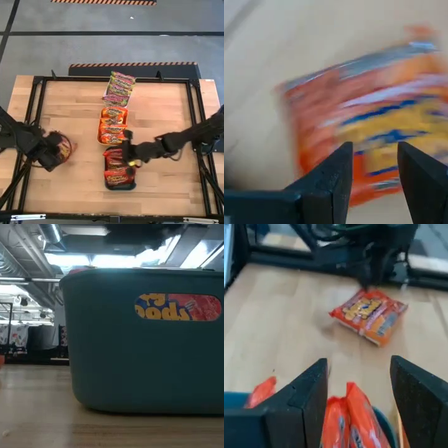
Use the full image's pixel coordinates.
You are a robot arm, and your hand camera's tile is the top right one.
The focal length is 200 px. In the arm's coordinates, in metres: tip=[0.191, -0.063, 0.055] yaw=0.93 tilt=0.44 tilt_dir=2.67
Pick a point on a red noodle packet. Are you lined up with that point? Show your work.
Red noodle packet: at (382, 143)
Where the gripper would land: (373, 145)
Gap right in the image ≈ 0.007 m
Gap up in the image ≈ 0.001 m
Image right, in the arm's axes = (cos(yaw), sin(yaw)) = (cos(0.93), sin(0.93)) = (0.598, 0.802)
Image up, in the arm's axes = (-sin(yaw), cos(yaw)) = (-0.802, 0.598)
Move = gap right × image right + gap up × image up = 0.007 × (0.598, 0.802) + 0.001 × (-0.802, 0.598) = (0.003, 0.006) m
Target = tip + move = (0.191, -0.063) + (0.003, 0.006) = (0.194, -0.057) m
Distance to move = √(0.003² + 0.006²) = 0.007 m
Lined up (within 0.02 m)? 0.007 < 0.02, so yes
